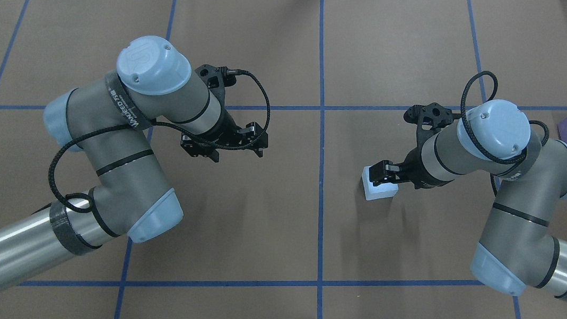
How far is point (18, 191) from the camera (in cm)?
81.3
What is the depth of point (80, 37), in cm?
96.3
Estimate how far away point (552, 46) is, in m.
0.98
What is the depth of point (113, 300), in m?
0.74
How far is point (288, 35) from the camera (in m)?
0.97
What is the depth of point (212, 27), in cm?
97.9
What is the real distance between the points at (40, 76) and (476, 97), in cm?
107.6
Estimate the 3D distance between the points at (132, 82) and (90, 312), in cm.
54.3
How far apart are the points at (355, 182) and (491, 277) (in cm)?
38.1
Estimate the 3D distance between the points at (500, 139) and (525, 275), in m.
0.19
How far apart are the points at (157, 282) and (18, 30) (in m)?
0.77
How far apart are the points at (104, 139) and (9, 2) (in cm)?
85.2
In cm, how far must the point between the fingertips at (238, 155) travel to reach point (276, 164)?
12.3
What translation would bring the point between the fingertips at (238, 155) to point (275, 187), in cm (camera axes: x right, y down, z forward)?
6.2, 7.2, 8.0
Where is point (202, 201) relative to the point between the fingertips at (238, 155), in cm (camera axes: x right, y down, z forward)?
-9.6, 10.3, 6.7
